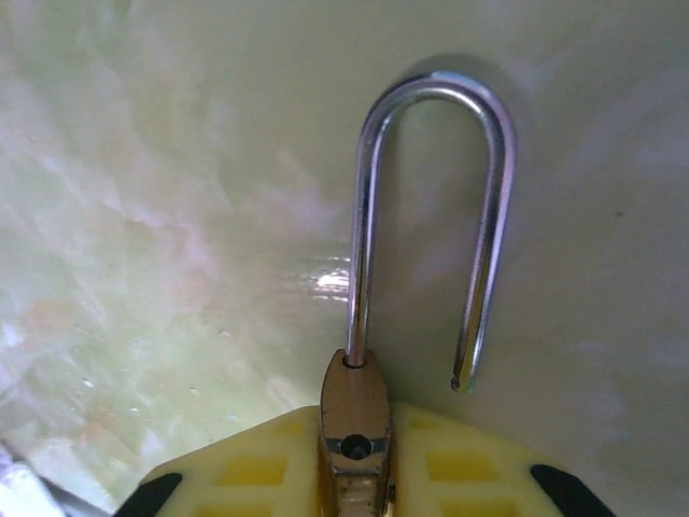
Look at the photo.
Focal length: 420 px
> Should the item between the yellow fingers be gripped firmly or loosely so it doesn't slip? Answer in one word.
Firmly
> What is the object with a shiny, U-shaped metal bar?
It is a padlock with its shackle open.
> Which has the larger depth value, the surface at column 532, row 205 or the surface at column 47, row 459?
surface at column 47, row 459
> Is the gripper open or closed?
Closed on an object
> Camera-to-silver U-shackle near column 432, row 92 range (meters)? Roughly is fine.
0.06
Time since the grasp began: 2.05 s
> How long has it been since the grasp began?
It has been 2.05 s since the grasp began.
